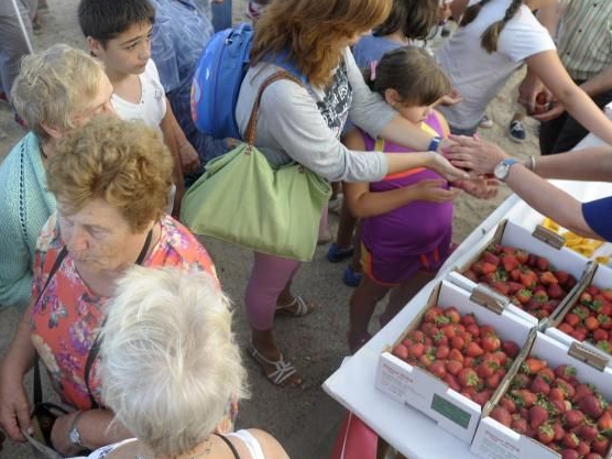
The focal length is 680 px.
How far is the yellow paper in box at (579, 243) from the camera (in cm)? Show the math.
Edges: (542, 227), (608, 255)
Real size: about 29.9 cm
Size in pixels = sqrt((608 - 542)^2 + (255 - 227)^2) = 72 px
Depth = focal length * real size / size in pixels = 680 * 29.9 / 72 = 282.4 cm
